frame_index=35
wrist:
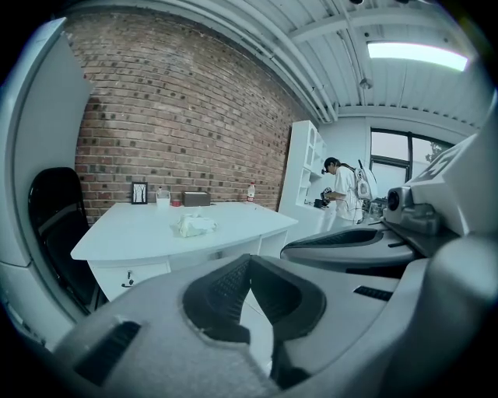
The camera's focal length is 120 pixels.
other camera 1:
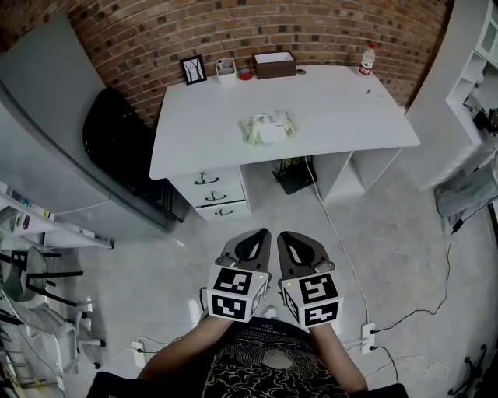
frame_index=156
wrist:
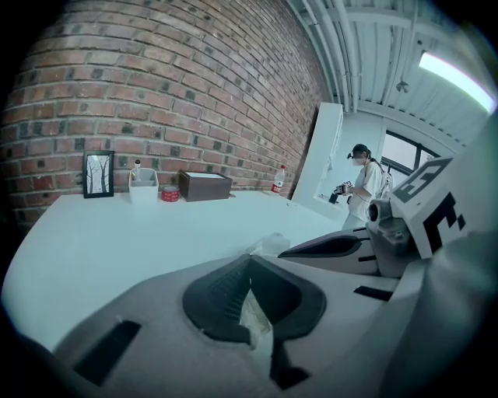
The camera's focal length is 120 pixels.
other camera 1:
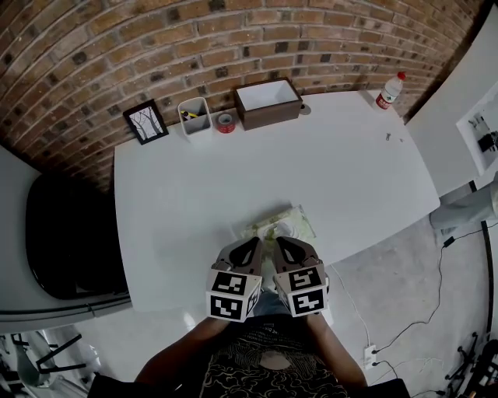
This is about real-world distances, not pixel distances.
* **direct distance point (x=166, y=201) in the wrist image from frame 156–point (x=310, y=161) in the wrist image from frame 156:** 135.3 cm
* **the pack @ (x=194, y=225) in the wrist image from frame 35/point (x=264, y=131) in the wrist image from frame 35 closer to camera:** the pack @ (x=194, y=225) in the wrist image from frame 35
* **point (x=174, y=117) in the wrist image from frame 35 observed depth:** 66.8 cm
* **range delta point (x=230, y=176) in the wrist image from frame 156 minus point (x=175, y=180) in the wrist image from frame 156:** 21.3 cm
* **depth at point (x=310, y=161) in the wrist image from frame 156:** 120.0 cm
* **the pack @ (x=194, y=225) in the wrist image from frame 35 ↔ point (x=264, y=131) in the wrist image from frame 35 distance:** 123.5 cm
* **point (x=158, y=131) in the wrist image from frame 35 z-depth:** 63.0 cm
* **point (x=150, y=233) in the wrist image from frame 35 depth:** 38.4 cm
